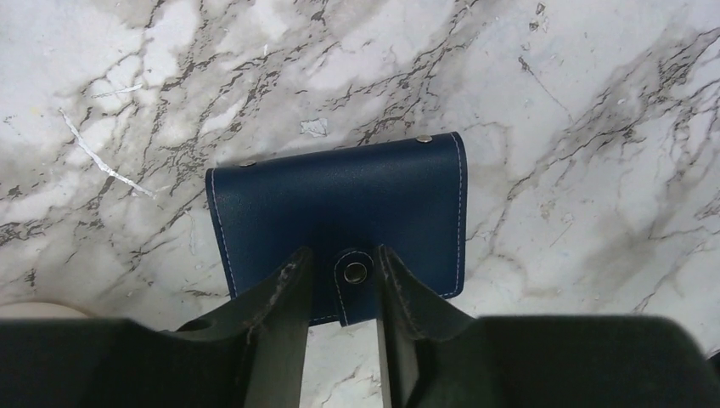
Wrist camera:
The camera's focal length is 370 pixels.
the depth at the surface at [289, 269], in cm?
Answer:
About 11.4 cm from the camera.
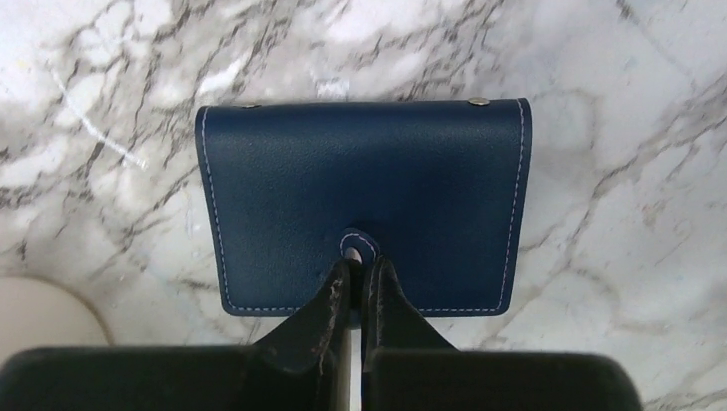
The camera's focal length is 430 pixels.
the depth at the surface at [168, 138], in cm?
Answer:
About 15.3 cm from the camera.
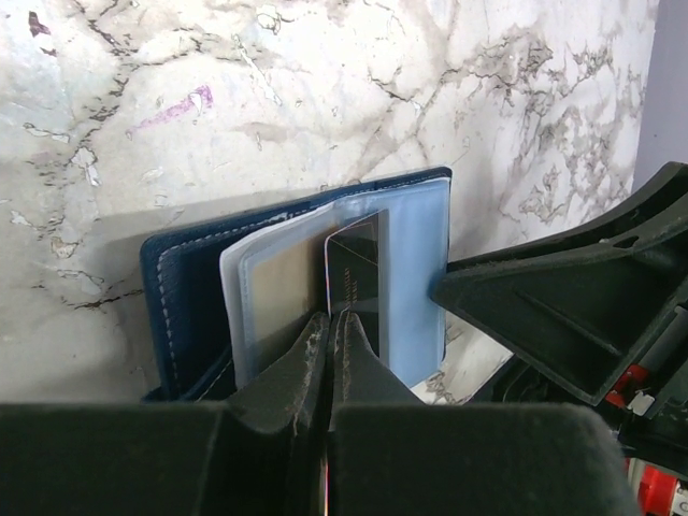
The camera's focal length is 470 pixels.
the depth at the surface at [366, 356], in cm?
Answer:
About 10.3 cm from the camera.
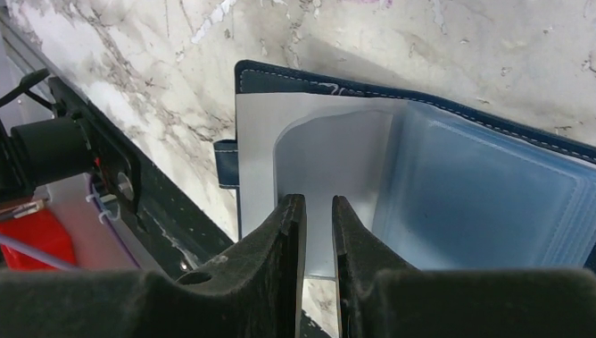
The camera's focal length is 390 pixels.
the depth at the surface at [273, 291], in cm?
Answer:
About 7.7 cm from the camera.
